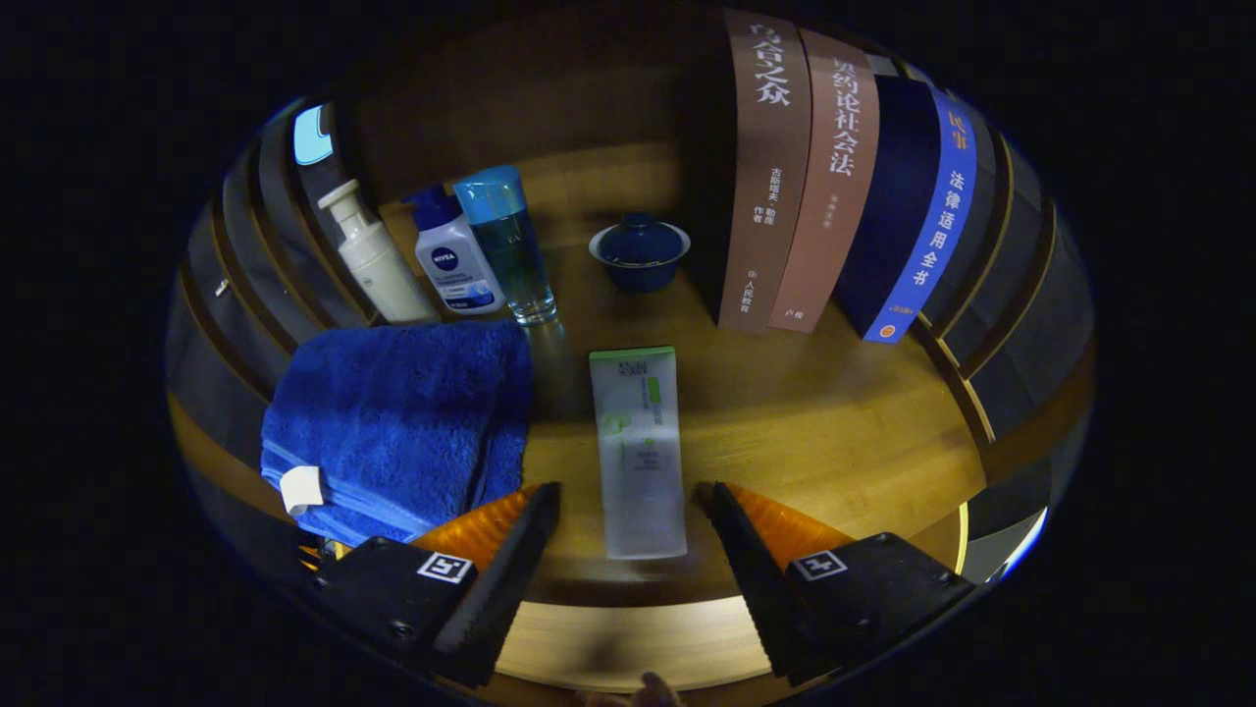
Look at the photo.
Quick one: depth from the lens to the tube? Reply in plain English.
The depth is 16.6 cm.

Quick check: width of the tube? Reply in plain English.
Somewhere near 4.4 cm.

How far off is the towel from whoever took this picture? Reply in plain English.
It's about 11.8 cm away.

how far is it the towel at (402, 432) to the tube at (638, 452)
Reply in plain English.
Roughly 12.1 cm in a straight line.

